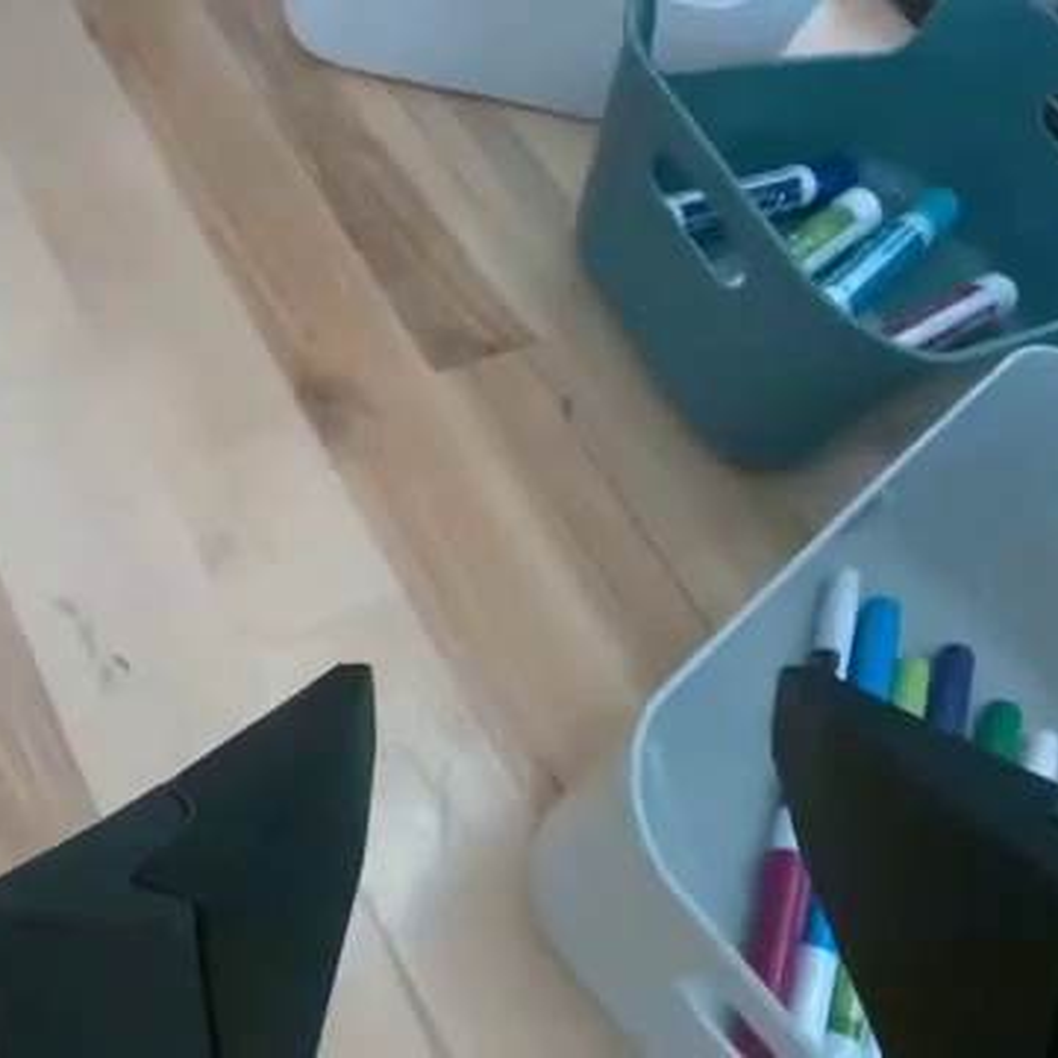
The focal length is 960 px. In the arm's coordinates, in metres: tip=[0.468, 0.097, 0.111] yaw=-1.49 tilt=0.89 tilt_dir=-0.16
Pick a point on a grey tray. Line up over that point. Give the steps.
Grey tray: at (924, 501)
Spot straight below the gripper: (376, 866)
Gap right in the picture ≈ 0.162 m
Gap up in the picture ≈ 0.113 m
Picture right, in the arm's axes = (cos(yaw), sin(yaw)) = (cos(-1.49), sin(-1.49)) = (0.081, -0.997)
Picture up, in the arm's axes = (-sin(yaw), cos(yaw)) = (0.997, 0.081)
Move = gap right × picture right + gap up × picture up = 0.162 × (0.081, -0.997) + 0.113 × (0.997, 0.081) = (0.126, -0.152) m
Goal = tip + move = (0.468, 0.097) + (0.126, -0.152) = (0.594, -0.055) m
Length of the move = √(0.126² + (-0.152)²) = 0.197 m
Lined up before moving (within 0.02 m)? 0.197 ≥ 0.02, so no
